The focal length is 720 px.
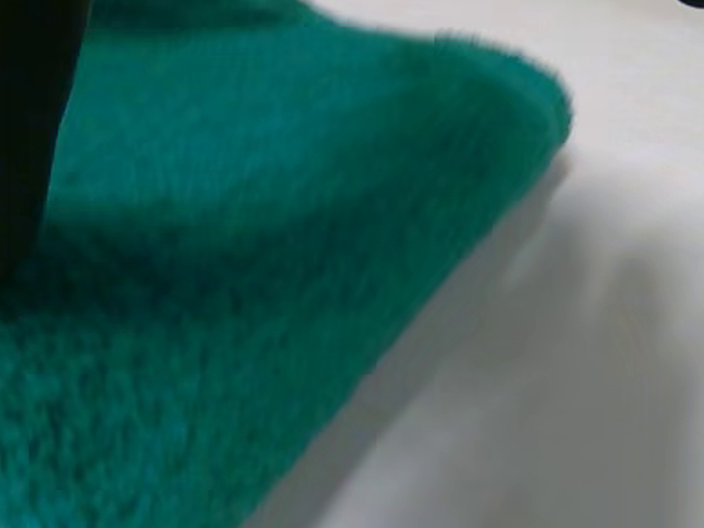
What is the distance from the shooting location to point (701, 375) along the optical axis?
0.179 meters

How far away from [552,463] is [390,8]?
322mm

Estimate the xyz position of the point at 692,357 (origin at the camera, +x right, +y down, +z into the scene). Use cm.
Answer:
(8.8, 2.4, 18.4)

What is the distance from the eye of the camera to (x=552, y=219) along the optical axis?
0.232 m

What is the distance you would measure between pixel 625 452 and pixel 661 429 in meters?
0.013

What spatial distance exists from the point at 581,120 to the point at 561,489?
19.1 centimetres

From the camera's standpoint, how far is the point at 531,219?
23.2 centimetres

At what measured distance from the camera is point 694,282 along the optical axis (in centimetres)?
20.9

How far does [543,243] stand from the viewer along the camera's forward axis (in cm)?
22.1

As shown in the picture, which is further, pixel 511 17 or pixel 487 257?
pixel 511 17

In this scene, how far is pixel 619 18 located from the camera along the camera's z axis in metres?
0.430

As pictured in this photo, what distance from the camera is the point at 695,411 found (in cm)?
16.9

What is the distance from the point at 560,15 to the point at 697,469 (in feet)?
1.115

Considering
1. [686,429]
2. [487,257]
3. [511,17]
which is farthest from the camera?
[511,17]

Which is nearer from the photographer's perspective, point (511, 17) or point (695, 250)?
point (695, 250)

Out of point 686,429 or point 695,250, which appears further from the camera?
point 695,250

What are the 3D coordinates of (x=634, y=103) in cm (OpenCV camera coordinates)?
(12.8, -7.3, 31.6)

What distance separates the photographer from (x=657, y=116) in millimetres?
306

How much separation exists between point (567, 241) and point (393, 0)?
0.255m

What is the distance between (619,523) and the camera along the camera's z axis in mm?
146

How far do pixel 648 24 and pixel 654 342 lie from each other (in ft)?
1.022

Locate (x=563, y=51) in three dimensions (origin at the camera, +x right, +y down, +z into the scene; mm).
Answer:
(112, -112, 368)

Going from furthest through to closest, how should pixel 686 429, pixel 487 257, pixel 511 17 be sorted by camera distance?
1. pixel 511 17
2. pixel 487 257
3. pixel 686 429
